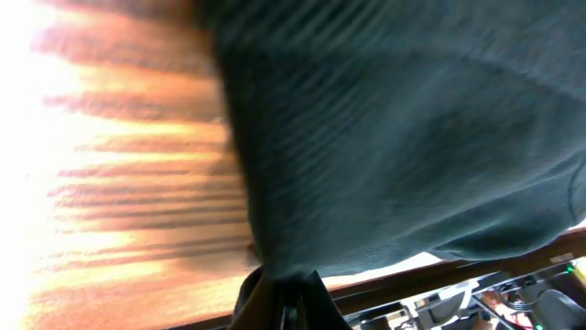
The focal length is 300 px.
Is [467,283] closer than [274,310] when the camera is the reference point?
No

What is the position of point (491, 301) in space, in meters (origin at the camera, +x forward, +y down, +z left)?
(0.323, 0.148, -0.217)

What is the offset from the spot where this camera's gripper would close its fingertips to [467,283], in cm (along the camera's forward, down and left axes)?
(18.8, 7.9, -16.8)

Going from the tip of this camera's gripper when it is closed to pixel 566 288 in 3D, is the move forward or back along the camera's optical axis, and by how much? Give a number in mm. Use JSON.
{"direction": "forward", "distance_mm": 223}

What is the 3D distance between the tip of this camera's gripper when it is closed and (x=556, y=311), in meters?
0.378

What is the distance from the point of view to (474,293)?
1.006 ft

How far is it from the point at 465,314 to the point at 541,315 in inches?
3.17

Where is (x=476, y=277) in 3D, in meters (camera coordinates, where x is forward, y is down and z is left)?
(0.286, 0.108, -0.178)

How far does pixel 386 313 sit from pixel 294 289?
0.246m

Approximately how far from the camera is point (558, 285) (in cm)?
32.1

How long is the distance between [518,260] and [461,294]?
72mm

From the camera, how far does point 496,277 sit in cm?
29.6

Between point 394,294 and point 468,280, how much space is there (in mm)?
79

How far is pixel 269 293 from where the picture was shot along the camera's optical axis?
6.8cm

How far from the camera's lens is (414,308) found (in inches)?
11.33

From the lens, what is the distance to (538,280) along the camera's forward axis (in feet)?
1.053

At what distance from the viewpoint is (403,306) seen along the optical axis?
0.896ft

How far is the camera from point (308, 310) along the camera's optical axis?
0.061 m

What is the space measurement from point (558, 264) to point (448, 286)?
152 millimetres

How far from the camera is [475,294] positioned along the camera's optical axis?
30.8 centimetres

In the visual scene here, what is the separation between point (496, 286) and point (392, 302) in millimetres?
132

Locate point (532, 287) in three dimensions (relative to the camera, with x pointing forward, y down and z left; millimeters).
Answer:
(325, 134, -264)
